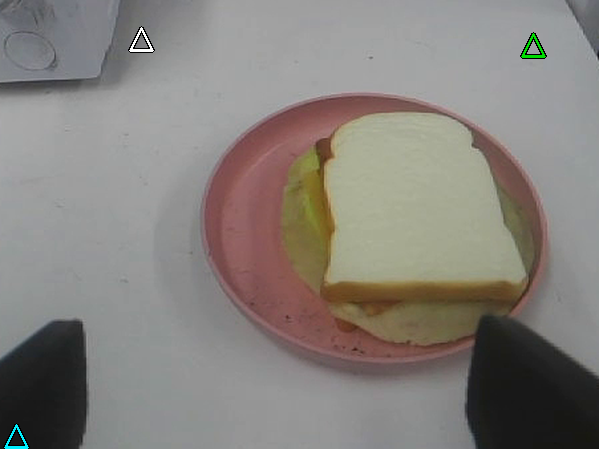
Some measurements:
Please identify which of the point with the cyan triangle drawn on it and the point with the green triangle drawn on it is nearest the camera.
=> the point with the cyan triangle drawn on it
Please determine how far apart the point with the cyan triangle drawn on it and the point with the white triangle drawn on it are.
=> approximately 522 mm
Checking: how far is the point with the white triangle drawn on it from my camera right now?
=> approximately 566 mm
